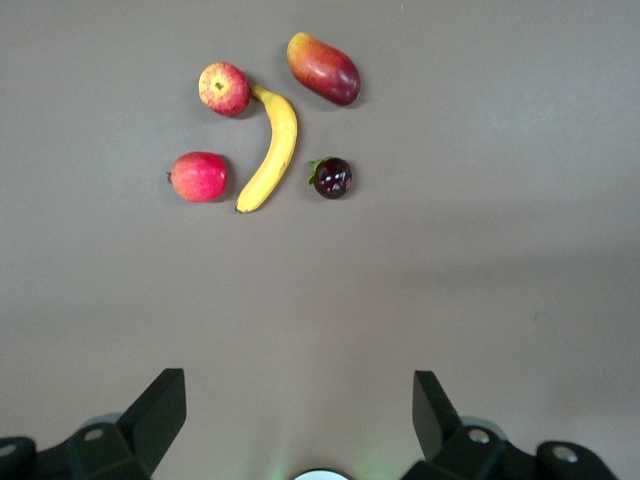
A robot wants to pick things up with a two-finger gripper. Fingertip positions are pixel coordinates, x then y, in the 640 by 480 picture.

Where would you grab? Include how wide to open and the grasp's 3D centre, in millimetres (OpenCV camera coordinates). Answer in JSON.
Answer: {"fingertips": [[319, 152], [342, 202]], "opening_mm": 83, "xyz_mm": [12, -101, 587]}

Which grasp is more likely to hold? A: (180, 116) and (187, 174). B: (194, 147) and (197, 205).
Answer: B

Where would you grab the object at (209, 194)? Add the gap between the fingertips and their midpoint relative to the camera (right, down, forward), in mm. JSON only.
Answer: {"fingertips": [[199, 146], [203, 207]], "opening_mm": 90, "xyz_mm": [-181, -100, 576]}

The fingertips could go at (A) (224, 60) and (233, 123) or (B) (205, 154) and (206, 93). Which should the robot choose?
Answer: A

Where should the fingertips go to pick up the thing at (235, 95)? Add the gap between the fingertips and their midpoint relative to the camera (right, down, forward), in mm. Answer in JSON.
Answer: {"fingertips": [[211, 117], [246, 66]], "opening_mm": 87, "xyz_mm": [-136, -219, 557]}

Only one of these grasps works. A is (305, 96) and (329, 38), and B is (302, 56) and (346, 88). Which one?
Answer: A

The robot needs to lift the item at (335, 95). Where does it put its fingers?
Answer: [[309, 98], [338, 43]]

